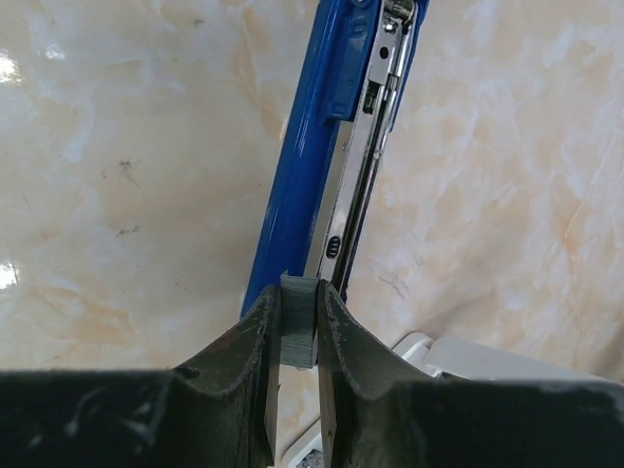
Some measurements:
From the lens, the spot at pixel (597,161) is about 25.9 cm away.
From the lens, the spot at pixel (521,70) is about 20.7 cm away.
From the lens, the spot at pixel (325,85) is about 15.2 cm away.
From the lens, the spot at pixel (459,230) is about 22.3 cm away.
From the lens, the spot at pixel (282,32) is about 15.0 cm away.
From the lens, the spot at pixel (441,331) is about 24.3 cm away.
